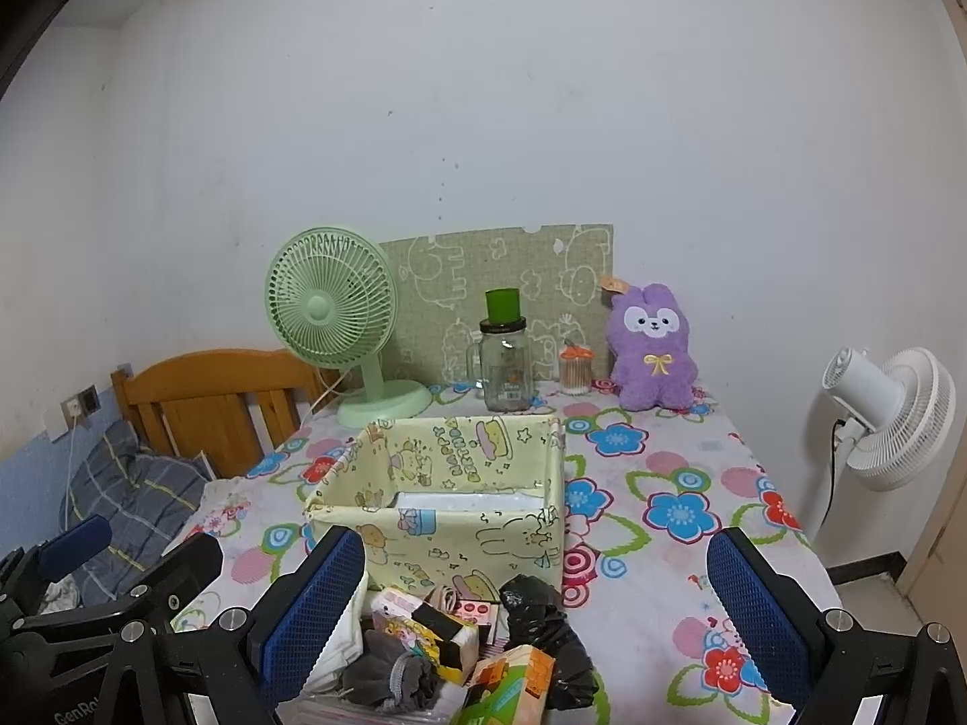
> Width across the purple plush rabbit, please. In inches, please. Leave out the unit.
4.8
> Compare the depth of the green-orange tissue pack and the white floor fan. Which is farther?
white floor fan
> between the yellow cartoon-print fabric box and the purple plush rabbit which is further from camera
purple plush rabbit
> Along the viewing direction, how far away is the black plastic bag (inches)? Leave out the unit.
9.9
